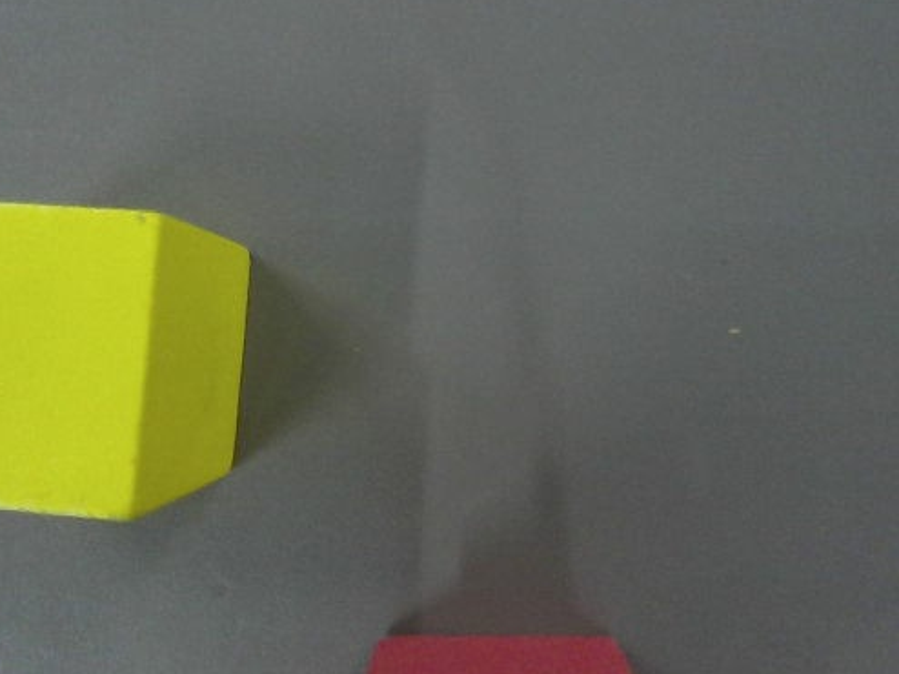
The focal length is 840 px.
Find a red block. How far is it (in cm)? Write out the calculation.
Position in the image: (414, 667)
Edge pixels: (370, 669), (628, 669)
Span in the image = 628 - 370 = 258 px
Actual span ≈ 4.8 cm
Distance from the camera = focal length × actual span / span in the image = 840 × 4.8 / 258 = 15.6 cm
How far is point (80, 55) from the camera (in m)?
0.20
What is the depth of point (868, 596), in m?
0.17
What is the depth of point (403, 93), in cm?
18.9
